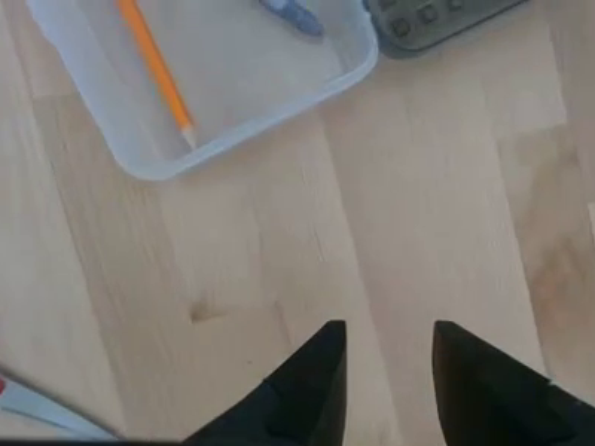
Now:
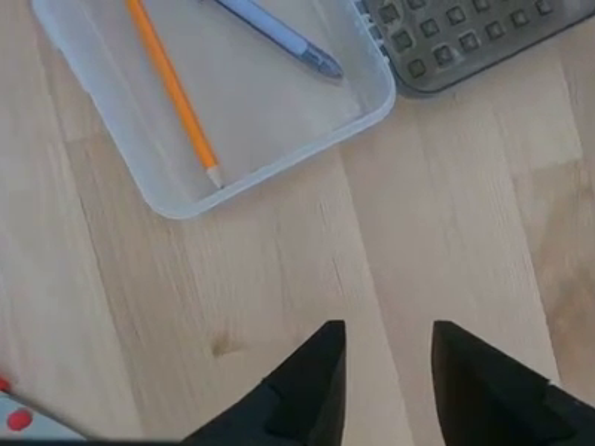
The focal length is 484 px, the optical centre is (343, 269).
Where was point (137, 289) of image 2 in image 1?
[111, 253]
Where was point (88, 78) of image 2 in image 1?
[55, 31]
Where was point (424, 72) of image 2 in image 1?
[408, 30]
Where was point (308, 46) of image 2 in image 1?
[288, 2]
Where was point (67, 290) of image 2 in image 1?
[38, 255]
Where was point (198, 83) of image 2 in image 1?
[172, 39]
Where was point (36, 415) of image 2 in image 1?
[8, 383]
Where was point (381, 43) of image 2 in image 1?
[364, 1]
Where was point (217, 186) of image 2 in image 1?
[192, 147]
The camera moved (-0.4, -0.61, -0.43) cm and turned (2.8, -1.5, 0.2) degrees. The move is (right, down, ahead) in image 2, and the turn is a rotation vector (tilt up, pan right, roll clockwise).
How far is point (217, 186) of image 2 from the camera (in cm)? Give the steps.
Match in image 1: (192, 147)
Lens distortion: small
Corrected for the turn = (192, 147) rotated by (-2.8, 1.5, -0.2) degrees = (207, 173)
Disparity in y = 173 - 186 = -13 px
Pixels from centre = 173 - 269 = -96 px
Depth = (focal length * move down - pixels from centre * move ahead) / disparity = (484 * (-0.61) - (-96) * (-0.43)) / (-13) = (-295.24 - 41.28) / (-13) = -336.52 / (-13) = 25.9 cm
